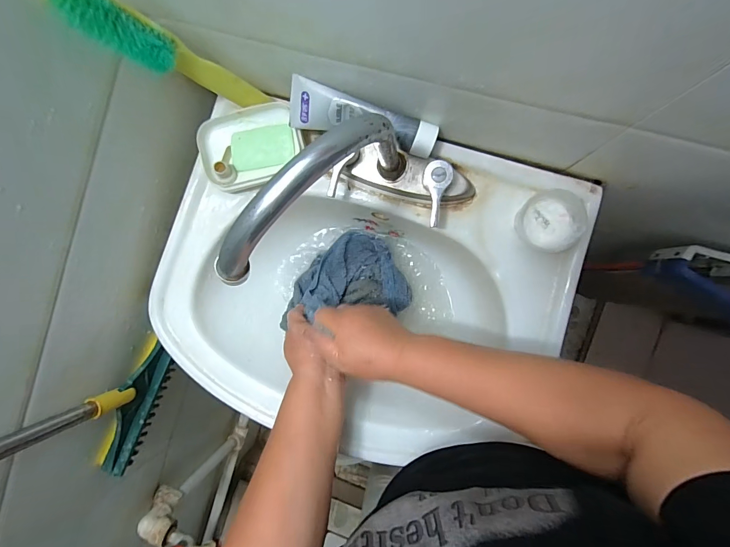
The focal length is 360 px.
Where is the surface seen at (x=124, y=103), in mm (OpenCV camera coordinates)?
(-235, -165, 347)

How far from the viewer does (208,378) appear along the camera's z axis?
1.469 ft

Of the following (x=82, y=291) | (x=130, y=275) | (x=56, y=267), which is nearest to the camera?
(x=56, y=267)

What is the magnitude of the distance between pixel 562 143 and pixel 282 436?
409 millimetres

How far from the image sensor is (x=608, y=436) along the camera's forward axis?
0.836ft

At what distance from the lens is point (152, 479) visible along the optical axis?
23.88 inches

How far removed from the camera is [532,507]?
0.214 metres

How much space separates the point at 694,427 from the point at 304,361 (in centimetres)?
30.5

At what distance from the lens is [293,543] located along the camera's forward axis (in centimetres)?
28.7

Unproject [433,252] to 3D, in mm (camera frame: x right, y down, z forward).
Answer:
(93, -28, 501)

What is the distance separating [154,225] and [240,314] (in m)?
0.155

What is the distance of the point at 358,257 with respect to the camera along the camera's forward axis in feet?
1.649

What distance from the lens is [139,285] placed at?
445 mm

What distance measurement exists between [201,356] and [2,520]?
9.49 inches

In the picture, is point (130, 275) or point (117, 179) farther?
point (130, 275)

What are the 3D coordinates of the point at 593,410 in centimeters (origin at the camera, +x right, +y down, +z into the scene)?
(16.3, 9.9, 26.5)

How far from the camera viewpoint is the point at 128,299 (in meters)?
0.435

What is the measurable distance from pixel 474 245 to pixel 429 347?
141mm

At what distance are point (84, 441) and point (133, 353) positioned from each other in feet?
0.390

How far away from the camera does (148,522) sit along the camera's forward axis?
0.562 meters

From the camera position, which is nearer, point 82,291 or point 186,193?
point 82,291

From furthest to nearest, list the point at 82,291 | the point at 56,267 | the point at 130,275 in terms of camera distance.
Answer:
the point at 130,275 > the point at 82,291 > the point at 56,267

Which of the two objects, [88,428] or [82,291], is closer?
[82,291]
